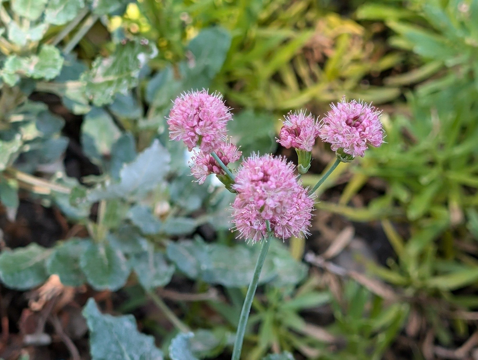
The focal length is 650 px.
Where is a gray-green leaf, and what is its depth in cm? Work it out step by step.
Location: (137, 174)
Endpoints: (90, 200), (168, 153)
Size in the image = √((168 − 90)² + (200 − 153)²) = 91 px
Actual size ≈ 4.7 cm
Depth = focal length × actual size / size in the image = 650 × 4.7 / 91 = 33.6 cm
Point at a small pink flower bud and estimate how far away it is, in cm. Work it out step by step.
Location: (210, 163)
Endpoints: (191, 173), (237, 149)
Size in the image = √((237 − 191)² + (173 − 149)²) = 52 px
Actual size ≈ 1.8 cm
Depth = focal length × actual size / size in the image = 650 × 1.8 / 52 = 22.5 cm
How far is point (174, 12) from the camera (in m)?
0.423
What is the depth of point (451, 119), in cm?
47.2
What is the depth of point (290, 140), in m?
0.232
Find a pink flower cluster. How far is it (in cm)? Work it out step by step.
Location: (268, 172)
Endpoints: (171, 138), (379, 145)
Size in the image = √((379 − 171)² + (145 − 138)²) = 208 px
Actual size ≈ 7.2 cm
Depth = focal length × actual size / size in the image = 650 × 7.2 / 208 = 22.5 cm
